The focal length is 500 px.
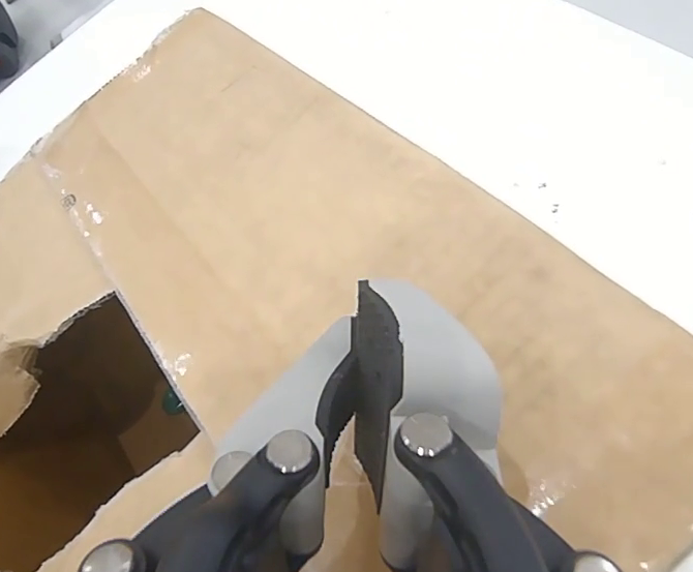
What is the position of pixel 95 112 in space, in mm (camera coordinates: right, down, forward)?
(-128, -87, 258)

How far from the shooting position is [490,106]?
0.392 metres

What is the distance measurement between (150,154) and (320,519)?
192mm

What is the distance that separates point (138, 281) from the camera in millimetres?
193

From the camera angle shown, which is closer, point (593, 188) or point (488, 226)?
point (488, 226)

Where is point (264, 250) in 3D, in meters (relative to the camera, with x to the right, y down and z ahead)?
(-0.031, -0.012, 0.181)

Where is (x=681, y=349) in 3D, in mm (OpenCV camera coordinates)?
(84, 16, 120)

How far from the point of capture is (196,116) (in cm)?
23.0

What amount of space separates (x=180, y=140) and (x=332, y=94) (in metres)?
0.071

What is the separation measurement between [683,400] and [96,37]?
0.744m

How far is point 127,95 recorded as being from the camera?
25.6cm

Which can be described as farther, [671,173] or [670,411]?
[671,173]

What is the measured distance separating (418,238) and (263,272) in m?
0.055

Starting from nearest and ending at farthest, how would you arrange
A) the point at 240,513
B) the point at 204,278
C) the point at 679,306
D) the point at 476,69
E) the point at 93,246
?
1. the point at 240,513
2. the point at 204,278
3. the point at 93,246
4. the point at 679,306
5. the point at 476,69

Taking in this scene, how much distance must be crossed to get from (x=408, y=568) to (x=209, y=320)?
0.111 meters

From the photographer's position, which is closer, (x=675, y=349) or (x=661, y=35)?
(x=675, y=349)

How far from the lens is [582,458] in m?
0.116

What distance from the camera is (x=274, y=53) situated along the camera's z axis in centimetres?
23.1

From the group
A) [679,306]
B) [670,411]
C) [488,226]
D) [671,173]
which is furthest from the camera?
[671,173]

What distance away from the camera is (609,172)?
0.332m

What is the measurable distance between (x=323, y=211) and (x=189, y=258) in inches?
2.13

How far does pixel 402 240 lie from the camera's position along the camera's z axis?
0.164 meters

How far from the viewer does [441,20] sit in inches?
17.92
